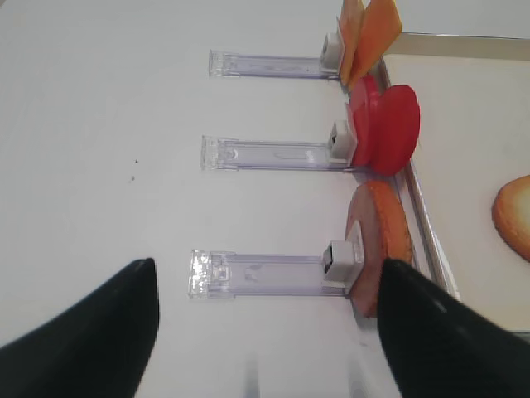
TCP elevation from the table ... 204 mm.
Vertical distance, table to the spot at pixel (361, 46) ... 49 mm.
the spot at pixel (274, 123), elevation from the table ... 0 mm.
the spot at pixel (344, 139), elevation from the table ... 34 mm.
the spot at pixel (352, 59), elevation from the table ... 34 mm.
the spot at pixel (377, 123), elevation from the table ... 58 mm.
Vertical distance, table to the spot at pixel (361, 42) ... 52 mm.
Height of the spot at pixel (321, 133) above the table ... 0 mm.
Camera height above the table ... 318 mm.
